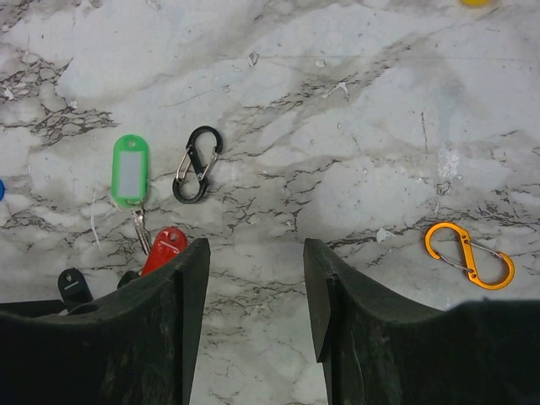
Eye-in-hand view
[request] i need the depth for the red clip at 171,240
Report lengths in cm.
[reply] about 21.9 cm
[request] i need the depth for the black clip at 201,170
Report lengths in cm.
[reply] about 21.1 cm
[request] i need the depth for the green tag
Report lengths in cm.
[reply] about 21.9 cm
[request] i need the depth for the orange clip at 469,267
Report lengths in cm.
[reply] about 18.4 cm
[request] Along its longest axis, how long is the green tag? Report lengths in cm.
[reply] about 4.9 cm
